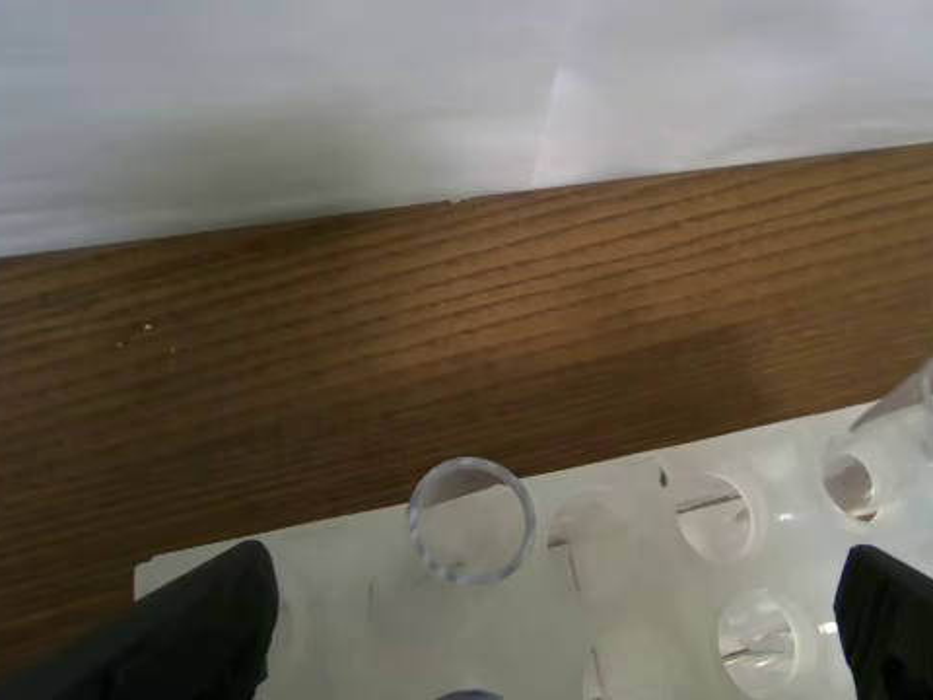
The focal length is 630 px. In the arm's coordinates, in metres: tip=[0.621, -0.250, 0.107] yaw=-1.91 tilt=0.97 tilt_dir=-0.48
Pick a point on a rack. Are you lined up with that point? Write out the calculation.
Rack: pixel (586, 566)
Where the gripper would land if lowered vertically: (540, 596)
Gap right in the image ≈ 0.008 m
Gap up in the image ≈ 0.005 m
Image right, in the arm's axes = (cos(yaw), sin(yaw)) = (cos(-1.91), sin(-1.91)) = (-0.333, -0.943)
Image up, in the arm's axes = (-sin(yaw), cos(yaw)) = (0.943, -0.333)
Move = gap right × image right + gap up × image up = 0.008 × (-0.333, -0.943) + 0.005 × (0.943, -0.333) = (0.002, -0.009) m
New position = tip + move = (0.621, -0.250) + (0.002, -0.009) = (0.623, -0.259) m
Length of the move = √(0.002² + (-0.009)²) = 0.009 m
Lined up (within 0.02 m)? 0.009 < 0.02, so yes
